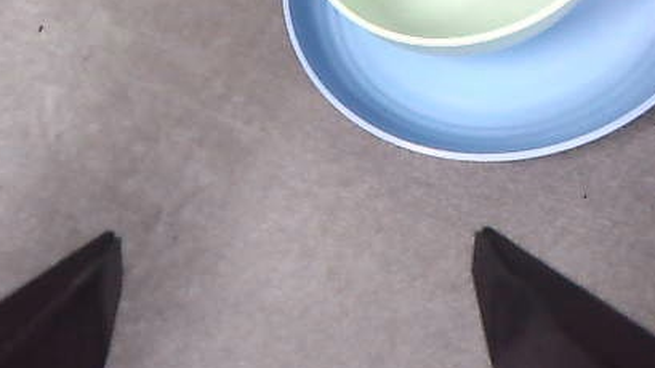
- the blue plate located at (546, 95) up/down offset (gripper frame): down 2.0 in
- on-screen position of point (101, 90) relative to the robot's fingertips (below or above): above
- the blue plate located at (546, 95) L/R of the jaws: right
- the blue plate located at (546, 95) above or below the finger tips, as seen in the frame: above
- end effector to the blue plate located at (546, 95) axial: 7.6 in
